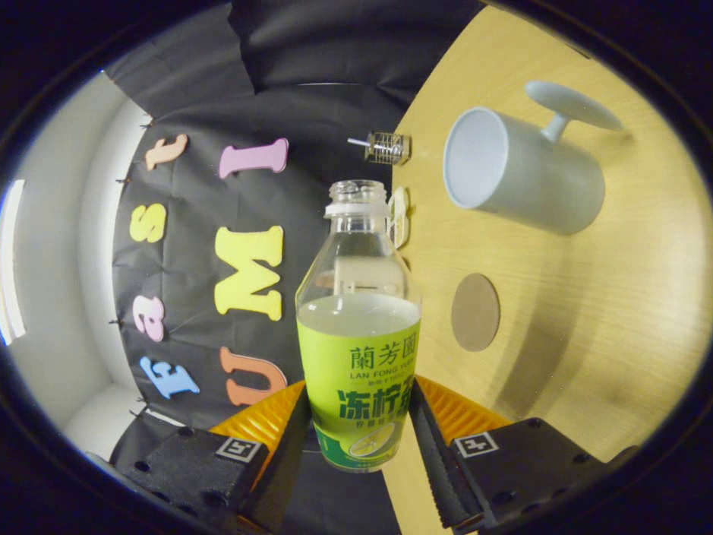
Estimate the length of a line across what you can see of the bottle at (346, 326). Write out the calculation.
True size ≈ 5.5 cm
Edge pixels: (298, 326), (419, 326)
Size in pixels = 419 - 298 = 121 px
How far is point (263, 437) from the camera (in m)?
0.076
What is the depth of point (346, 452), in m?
0.108
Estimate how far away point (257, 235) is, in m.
0.766
